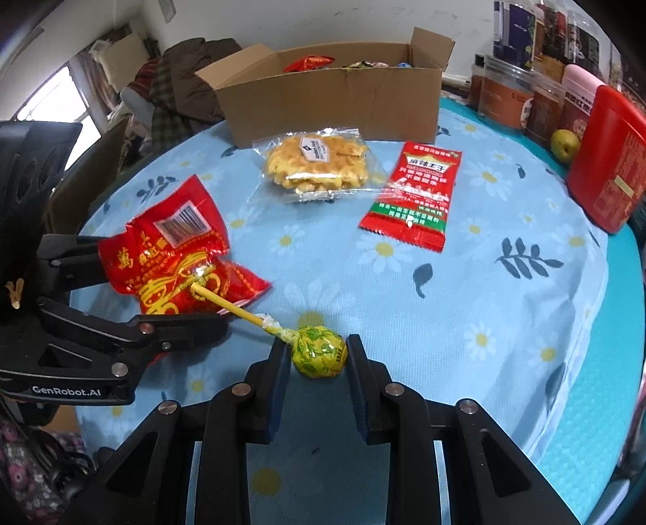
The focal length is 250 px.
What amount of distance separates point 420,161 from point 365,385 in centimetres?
19.0

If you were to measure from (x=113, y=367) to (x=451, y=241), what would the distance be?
0.194 m

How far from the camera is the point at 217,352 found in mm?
131

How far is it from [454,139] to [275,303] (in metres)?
0.258

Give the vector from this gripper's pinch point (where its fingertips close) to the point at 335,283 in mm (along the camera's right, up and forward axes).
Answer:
(9, 32, 17)

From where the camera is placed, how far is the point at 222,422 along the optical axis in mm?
60

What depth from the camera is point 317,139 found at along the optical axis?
0.190 metres

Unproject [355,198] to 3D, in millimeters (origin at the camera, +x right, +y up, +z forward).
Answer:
(28, 58, 182)

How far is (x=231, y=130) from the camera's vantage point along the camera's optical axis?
243 mm

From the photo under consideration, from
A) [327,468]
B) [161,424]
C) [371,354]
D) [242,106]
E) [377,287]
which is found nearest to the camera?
[161,424]

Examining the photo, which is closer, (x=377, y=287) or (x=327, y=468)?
(x=327, y=468)

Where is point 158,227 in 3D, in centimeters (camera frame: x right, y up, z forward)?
(-9.1, 2.7, 11.9)

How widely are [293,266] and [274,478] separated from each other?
0.409ft

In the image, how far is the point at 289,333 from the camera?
0.360 ft

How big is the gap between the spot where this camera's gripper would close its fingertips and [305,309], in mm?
22

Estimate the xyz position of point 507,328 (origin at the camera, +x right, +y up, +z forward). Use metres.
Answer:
(0.109, -0.030, 0.111)

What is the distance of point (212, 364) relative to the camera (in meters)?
0.127

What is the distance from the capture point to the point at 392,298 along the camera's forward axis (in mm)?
136

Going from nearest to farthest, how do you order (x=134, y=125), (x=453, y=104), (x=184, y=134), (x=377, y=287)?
(x=377, y=287) < (x=453, y=104) < (x=184, y=134) < (x=134, y=125)

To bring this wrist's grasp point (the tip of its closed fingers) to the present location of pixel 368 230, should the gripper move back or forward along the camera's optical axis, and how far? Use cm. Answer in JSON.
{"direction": "forward", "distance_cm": 3.5}

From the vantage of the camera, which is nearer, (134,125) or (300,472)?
(300,472)

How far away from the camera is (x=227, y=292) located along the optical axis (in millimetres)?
133

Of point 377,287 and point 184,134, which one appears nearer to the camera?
point 377,287

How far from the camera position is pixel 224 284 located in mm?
132

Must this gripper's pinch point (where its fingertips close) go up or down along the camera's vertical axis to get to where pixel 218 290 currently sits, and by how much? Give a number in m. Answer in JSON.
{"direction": "up", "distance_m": 0.028}

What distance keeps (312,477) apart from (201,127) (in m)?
0.865

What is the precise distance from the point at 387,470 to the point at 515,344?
0.317 feet
